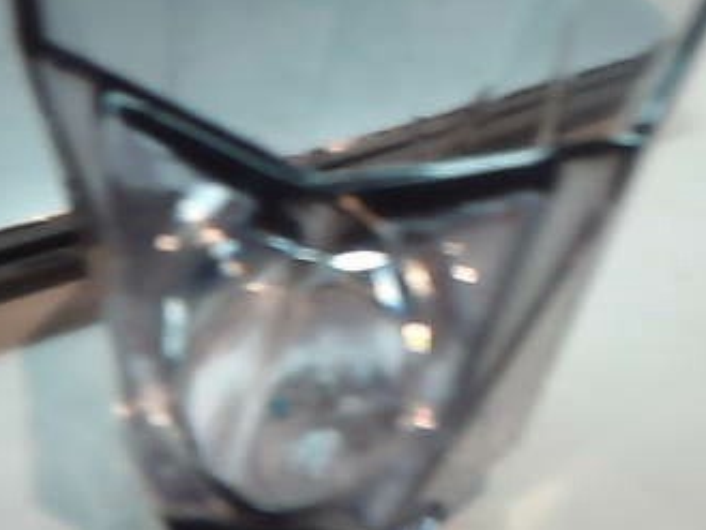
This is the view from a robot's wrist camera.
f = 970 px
which one closer to camera, the spot at (492, 503) or the spot at (9, 41)? Tell me briefly. Answer: Pretty sure it's the spot at (492, 503).
How far is the spot at (595, 455) from me, looking through this camera? Tell me briefly. Answer: Close to 18.3 centimetres.
From this vantage point, how far off is the spot at (567, 436)? Tell me briefly. Answer: Roughly 18.5 centimetres from the viewpoint.
I want to know how far the spot at (655, 78) is from the camera. Tell me briefly. Answer: It's 24.4 centimetres away.
How far off is the spot at (586, 385) from whoever took this picture? Tell me briefly. Answer: Estimated at 19.3 centimetres.
